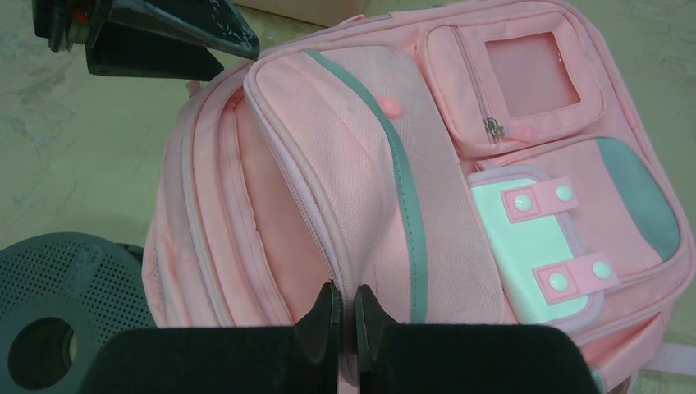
> Depth to the spot at (115, 208), please.
(a) 62.3 cm
(b) 39.1 cm
(c) 24.5 cm
b
> Tell me the distance between the camera and the spot at (49, 286).
(a) 120.2 cm
(b) 30.4 cm
(c) 60.4 cm
b
> Distance of the spot at (516, 98) from camera < 17 cm?
(a) Yes
(b) No
b
